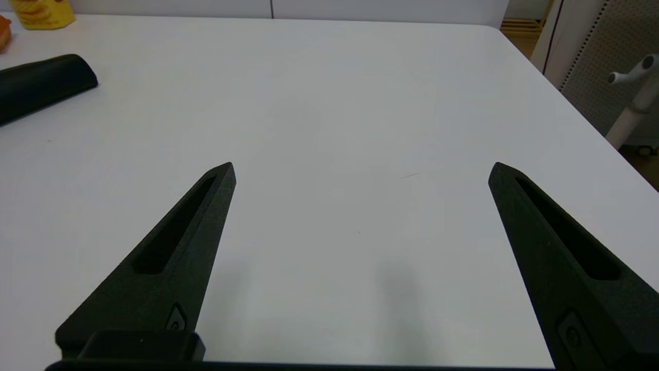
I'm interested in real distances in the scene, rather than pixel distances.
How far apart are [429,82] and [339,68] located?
0.377ft

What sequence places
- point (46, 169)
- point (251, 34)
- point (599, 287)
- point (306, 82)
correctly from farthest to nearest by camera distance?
point (251, 34) > point (306, 82) > point (46, 169) > point (599, 287)

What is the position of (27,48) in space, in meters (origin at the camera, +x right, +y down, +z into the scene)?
(-0.412, -0.190, 0.452)

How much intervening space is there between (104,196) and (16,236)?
5.8 centimetres

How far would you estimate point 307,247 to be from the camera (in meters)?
0.23

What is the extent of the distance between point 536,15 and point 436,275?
254.2 cm

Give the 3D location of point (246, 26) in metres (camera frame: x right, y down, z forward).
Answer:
(-0.134, -0.260, 0.532)

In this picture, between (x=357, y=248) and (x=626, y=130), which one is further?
(x=626, y=130)

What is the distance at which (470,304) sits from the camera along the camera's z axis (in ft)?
0.67

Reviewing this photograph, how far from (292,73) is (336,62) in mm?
67

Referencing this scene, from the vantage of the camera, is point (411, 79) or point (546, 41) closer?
point (411, 79)

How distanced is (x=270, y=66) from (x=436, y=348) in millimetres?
374

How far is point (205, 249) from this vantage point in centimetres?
10.3

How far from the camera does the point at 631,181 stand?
288 millimetres

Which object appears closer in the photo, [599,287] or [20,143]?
[599,287]

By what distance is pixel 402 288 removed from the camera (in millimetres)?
211

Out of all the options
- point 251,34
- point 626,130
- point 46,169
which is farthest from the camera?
point 626,130

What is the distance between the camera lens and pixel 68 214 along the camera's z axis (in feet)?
0.81

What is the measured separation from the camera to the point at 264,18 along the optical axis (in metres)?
0.55

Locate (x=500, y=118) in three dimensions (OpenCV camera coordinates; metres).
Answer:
(0.183, -0.074, 0.355)

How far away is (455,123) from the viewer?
0.34 meters

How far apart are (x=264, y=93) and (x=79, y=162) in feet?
0.63

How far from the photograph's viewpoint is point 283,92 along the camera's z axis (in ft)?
1.26
